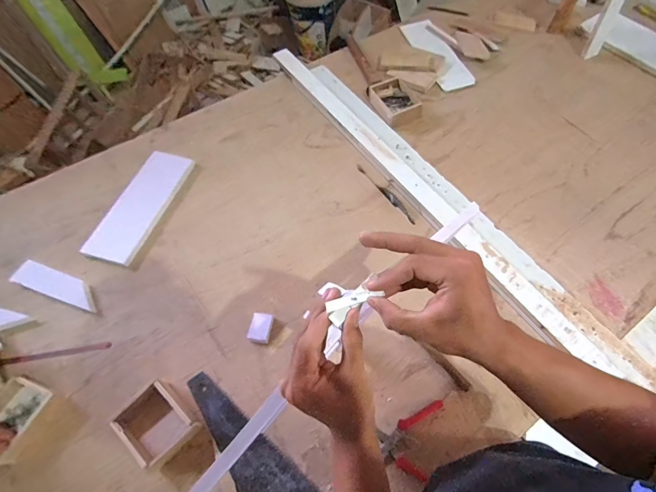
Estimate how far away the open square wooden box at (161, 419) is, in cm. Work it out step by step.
Endpoints: (131, 454), (190, 396)
True size ≈ 15.5 cm
Apparent size = √((190 − 131)² + (454 − 396)²) = 83 px
Focal length ≈ 350 px
Distance from the camera = focal length × true size / apparent size = 350 × 15.5 / 83 = 65.4 cm
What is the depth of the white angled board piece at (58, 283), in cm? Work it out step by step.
Endpoints: (10, 276), (96, 310)
True size ≈ 21.1 cm
Apparent size = √((96 − 10)² + (310 − 276)²) = 92 px
Distance from the camera = focal length × true size / apparent size = 350 × 21.1 / 92 = 80.3 cm
